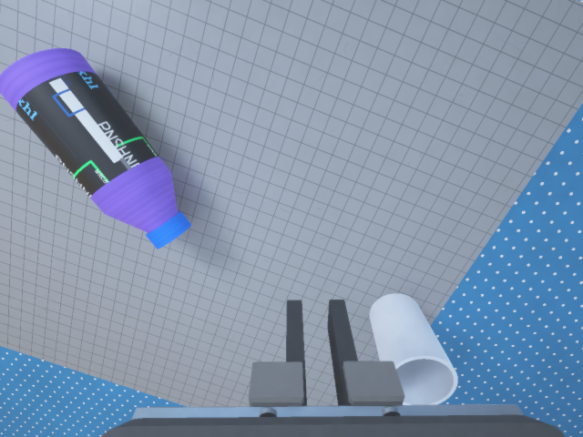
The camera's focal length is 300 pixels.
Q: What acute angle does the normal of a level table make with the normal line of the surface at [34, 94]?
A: Approximately 9°
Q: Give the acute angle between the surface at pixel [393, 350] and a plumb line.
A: Approximately 1°
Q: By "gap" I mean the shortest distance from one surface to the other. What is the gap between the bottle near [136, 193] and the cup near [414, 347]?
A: Approximately 16.6 cm
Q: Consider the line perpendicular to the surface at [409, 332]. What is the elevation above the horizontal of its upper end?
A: Approximately 1°
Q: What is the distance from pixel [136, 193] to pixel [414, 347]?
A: Approximately 20.9 cm
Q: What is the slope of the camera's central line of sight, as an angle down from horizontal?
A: Approximately 69°
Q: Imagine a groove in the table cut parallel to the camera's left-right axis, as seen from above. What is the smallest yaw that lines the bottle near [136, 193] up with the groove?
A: Approximately 58°
